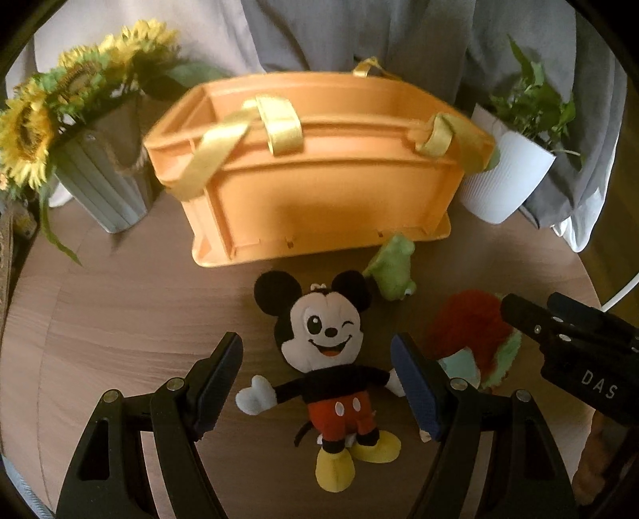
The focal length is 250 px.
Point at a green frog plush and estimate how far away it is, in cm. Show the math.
Position in the image: (389, 267)
Edges: (379, 249), (416, 289)
Span in the image = √((416 - 379)² + (289 - 249)²) = 54 px
True span ≈ 4.6 cm
Distance from the camera = focal length × true span / span in the image = 250 × 4.6 / 54 = 21.3 cm
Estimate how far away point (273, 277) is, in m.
0.184
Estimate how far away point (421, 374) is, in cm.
7.9
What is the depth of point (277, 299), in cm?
17.4
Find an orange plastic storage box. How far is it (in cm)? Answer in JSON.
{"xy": [376, 155], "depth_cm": 15.9}
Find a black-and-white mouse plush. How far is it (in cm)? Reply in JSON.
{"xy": [318, 334], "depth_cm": 15.1}
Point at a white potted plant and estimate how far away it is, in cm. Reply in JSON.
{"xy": [495, 190], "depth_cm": 25.6}
